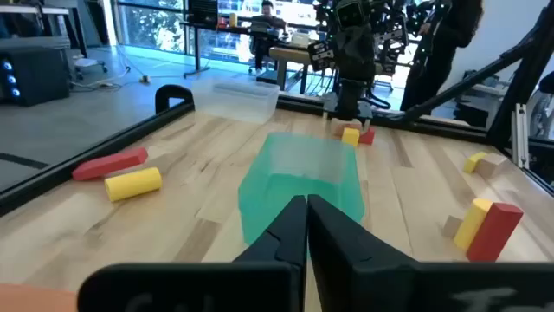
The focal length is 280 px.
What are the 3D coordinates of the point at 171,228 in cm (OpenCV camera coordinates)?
(-12.1, 7.8, 31.4)

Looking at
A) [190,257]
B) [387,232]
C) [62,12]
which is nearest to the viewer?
[190,257]

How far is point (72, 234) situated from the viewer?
0.290m

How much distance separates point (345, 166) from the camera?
1.369 feet

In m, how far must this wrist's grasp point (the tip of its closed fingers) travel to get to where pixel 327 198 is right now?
0.300

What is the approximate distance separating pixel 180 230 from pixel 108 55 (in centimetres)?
564.8

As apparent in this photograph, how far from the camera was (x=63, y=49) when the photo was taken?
3.081 meters

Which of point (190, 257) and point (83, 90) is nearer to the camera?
point (190, 257)

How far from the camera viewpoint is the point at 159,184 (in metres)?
0.367

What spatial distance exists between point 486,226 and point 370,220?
0.405ft

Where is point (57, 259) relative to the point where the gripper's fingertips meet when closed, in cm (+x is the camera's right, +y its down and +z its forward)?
(-22.0, 7.6, 15.2)

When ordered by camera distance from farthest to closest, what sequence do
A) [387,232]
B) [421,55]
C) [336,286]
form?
[421,55], [387,232], [336,286]

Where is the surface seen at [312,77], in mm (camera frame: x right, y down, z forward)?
(402, -987, 3403)

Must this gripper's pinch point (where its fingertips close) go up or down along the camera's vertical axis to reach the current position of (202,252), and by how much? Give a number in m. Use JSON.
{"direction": "down", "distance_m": 0.077}

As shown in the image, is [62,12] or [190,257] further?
[62,12]

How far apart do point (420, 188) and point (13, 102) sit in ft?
12.406

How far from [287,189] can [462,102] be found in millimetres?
2180

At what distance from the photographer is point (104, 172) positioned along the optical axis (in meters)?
0.369

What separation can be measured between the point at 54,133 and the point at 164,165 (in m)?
2.616

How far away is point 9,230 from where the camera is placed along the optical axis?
28.4 cm

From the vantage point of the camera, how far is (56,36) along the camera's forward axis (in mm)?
3185

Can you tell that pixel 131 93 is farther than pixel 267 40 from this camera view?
No

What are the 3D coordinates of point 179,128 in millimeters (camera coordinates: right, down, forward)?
(-202, -61, 565)

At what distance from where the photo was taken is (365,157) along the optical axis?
0.539m

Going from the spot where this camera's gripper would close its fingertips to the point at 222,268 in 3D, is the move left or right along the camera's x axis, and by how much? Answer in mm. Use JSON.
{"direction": "left", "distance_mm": 17}

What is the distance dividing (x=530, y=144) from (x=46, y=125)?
10.560ft

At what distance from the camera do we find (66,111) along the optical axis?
9.108ft
